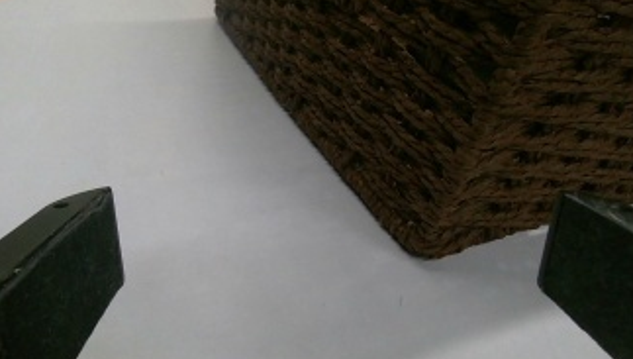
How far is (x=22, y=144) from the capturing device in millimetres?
216

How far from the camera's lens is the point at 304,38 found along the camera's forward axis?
25.8 centimetres

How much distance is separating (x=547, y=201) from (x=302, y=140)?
0.135 metres

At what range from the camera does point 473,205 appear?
0.609 feet

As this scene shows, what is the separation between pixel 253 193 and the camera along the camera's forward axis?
0.709 feet

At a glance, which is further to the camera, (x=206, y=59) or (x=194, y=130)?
(x=206, y=59)

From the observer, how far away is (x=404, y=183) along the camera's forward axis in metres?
0.195

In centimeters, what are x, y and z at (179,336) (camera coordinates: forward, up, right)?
(14.7, -5.6, -4.9)

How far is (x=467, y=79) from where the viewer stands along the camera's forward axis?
16.6 cm

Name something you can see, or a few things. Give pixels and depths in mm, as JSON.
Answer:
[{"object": "sheet", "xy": [165, 157], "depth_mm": 226}]

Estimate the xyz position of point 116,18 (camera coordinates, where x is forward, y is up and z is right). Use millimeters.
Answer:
(372, 144, -179)

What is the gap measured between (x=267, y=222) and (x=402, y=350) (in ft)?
0.269

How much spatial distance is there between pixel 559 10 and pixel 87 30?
34.4 cm

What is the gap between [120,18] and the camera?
1.225 ft

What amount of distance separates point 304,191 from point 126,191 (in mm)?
89

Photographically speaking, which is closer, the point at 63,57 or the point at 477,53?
the point at 477,53

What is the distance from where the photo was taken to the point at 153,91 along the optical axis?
0.281 meters

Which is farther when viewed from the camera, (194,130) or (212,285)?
(194,130)
